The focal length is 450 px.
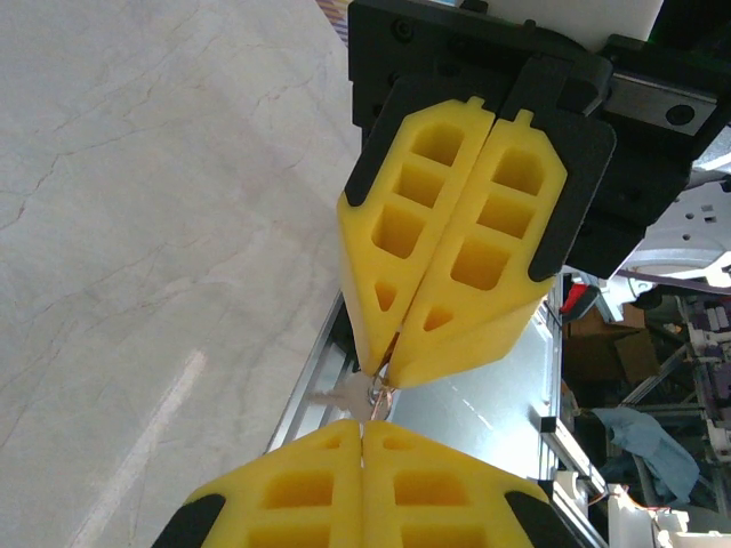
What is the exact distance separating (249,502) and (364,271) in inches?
2.04

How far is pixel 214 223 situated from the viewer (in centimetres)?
37.0

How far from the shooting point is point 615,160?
127mm

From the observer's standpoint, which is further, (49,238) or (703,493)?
(703,493)

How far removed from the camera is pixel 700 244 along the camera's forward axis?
1.153ft

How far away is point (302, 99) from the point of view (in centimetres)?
49.2

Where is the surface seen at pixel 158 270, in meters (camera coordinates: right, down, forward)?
(-0.146, -0.004, 0.324)

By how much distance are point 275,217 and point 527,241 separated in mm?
352

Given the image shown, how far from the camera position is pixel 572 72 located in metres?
0.103

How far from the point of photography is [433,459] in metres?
0.072

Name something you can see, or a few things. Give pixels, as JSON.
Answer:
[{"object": "key", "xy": [343, 399]}]

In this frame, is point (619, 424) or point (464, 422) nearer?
point (464, 422)

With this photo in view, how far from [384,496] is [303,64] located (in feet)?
1.729

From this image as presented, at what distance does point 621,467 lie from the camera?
2.093 meters

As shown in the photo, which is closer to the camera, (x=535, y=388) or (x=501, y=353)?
(x=501, y=353)

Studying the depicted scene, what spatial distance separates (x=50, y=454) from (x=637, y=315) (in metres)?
3.334

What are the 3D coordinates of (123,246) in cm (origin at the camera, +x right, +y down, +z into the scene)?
(-16.3, -2.0, 30.9)

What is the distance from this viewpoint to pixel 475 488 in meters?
0.065
